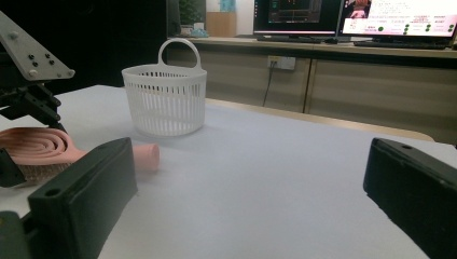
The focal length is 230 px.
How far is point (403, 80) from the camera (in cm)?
126.7
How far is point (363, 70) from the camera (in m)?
1.327
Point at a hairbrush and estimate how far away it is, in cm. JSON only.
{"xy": [43, 152], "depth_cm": 25.8}
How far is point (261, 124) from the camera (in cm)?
42.0
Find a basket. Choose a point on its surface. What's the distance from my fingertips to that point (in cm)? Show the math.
Where the fingertips would meet: pixel (246, 146), depth ~ 11.2 cm
Basket: pixel (165, 89), depth ~ 33.0 cm
Forward = object depth - fingertip depth = 33.0 - 11.2 = 21.8 cm
Right of the fingertips ~ -9.7 cm
Down from the fingertips ~ -6.6 cm
Total distance = sqrt(forward**2 + right**2 + down**2) = sqrt(21.8**2 + (-9.7)**2 + (-6.6)**2) = 24.8 cm
